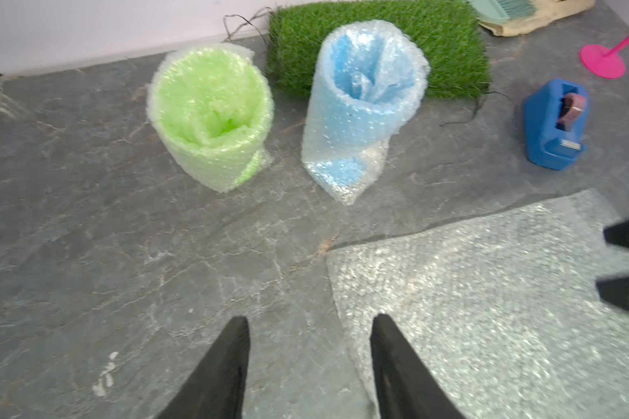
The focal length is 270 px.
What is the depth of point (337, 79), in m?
0.254
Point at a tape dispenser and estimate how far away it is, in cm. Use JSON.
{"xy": [555, 128], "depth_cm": 38.1}
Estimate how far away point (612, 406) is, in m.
0.288
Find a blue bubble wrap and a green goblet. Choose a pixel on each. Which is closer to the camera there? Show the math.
Blue bubble wrap: at (365, 107), depth: about 21.1 cm
Green goblet: at (211, 115), depth: about 24.7 cm
Comparison: 21.1 < 24.7
Answer: blue bubble wrap
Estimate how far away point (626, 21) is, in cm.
55.2
